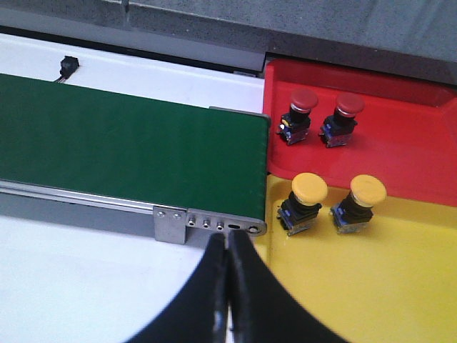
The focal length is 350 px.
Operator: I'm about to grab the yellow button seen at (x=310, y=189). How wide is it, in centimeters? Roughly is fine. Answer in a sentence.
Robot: The physical width of the yellow button seen at (x=310, y=189) comes out to 4 cm.
